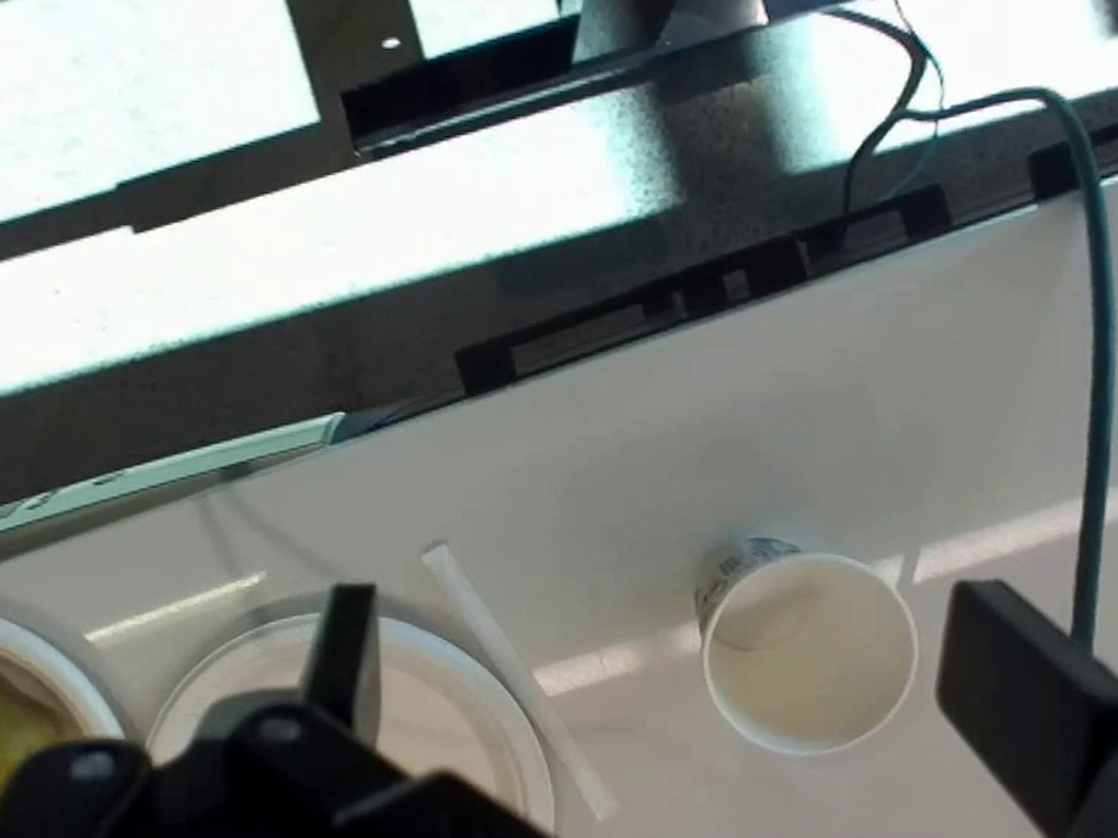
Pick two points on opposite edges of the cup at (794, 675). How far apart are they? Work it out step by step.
Actual size ≈ 9.3 cm
Opposite edges: (776, 750), (825, 552)
Apparent size = sqrt((825 - 776)^2 + (750 - 552)^2) = 204 px
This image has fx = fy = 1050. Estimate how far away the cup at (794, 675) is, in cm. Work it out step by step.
Depth = focal length * actual size / apparent size = 1050 * 9.3 / 204 = 47.9 cm
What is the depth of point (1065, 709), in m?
0.128
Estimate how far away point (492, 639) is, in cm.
56.2
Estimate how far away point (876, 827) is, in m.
0.569
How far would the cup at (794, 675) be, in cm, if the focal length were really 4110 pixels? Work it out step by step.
Depth = focal length * actual size / apparent size = 4110 * 9.3 / 204 = 187.4 cm
